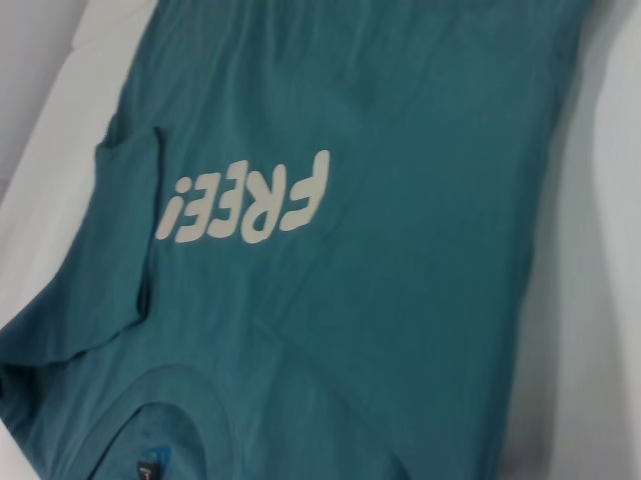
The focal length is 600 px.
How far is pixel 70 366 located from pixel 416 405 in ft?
1.146

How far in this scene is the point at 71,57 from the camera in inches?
33.72

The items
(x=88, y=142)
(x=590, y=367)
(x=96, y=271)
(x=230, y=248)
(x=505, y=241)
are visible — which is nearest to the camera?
(x=590, y=367)

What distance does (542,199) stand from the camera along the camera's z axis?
0.251 meters

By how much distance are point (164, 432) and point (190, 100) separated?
277mm

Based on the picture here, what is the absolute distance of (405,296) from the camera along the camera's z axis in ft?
0.884

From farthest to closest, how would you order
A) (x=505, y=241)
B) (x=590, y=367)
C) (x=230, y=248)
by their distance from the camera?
(x=230, y=248)
(x=505, y=241)
(x=590, y=367)

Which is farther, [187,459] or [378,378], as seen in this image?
[187,459]

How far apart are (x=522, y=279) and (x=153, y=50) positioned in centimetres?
49.1

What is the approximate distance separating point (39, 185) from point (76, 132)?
85mm

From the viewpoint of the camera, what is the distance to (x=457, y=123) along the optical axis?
287mm

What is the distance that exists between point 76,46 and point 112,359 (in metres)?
0.578

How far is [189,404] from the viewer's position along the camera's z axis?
0.358 meters

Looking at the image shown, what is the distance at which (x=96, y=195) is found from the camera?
553 millimetres

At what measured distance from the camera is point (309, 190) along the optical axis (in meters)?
0.352

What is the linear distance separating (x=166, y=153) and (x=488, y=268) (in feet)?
1.109

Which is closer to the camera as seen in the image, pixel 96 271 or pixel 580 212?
pixel 580 212

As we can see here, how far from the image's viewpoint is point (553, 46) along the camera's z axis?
0.265m

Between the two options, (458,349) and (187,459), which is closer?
(458,349)

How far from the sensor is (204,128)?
476 mm

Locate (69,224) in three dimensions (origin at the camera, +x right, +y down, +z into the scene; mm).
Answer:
(-262, -19, 624)

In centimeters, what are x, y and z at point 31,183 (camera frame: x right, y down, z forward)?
(-37.0, -7.5, 77.0)

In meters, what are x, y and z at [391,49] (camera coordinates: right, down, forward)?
(0.037, -0.111, 0.348)
